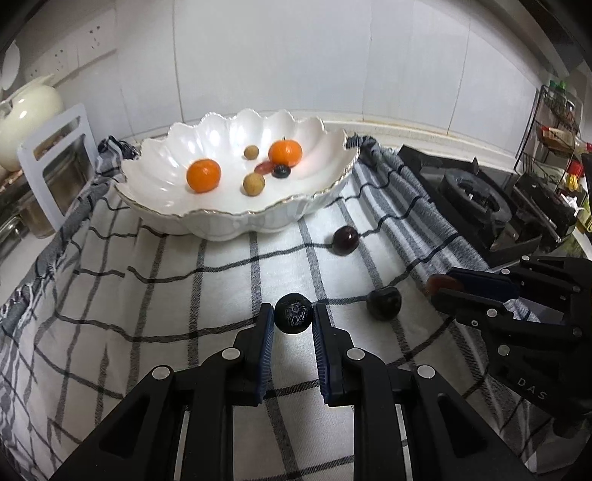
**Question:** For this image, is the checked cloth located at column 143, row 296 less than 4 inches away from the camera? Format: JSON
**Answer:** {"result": false}

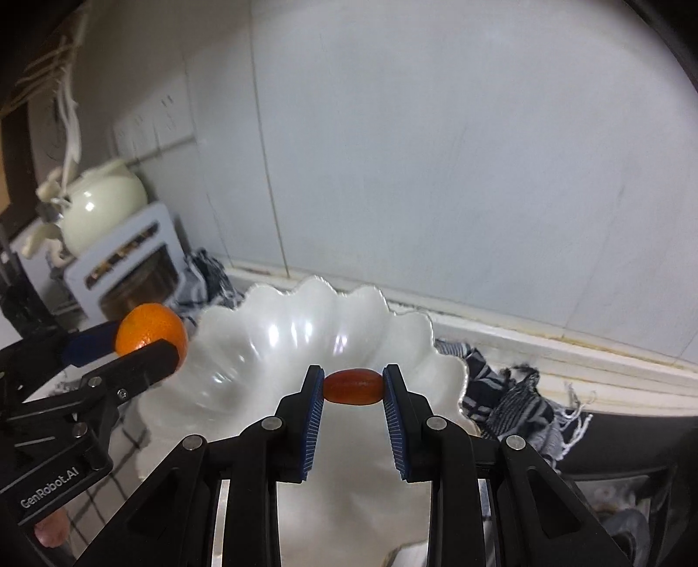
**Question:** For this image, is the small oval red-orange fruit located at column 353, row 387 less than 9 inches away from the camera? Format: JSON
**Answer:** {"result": true}

